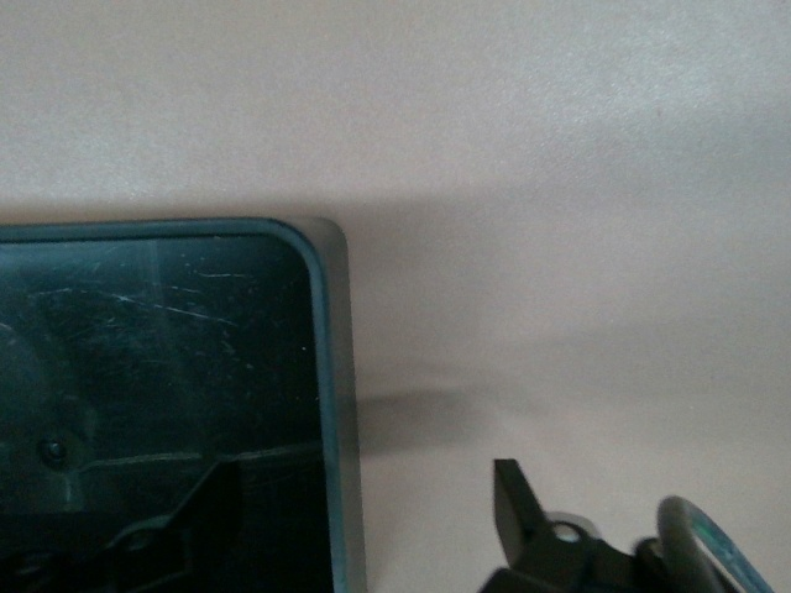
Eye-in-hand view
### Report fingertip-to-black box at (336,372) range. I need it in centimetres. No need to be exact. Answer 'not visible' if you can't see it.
4

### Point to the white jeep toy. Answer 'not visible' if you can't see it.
not visible

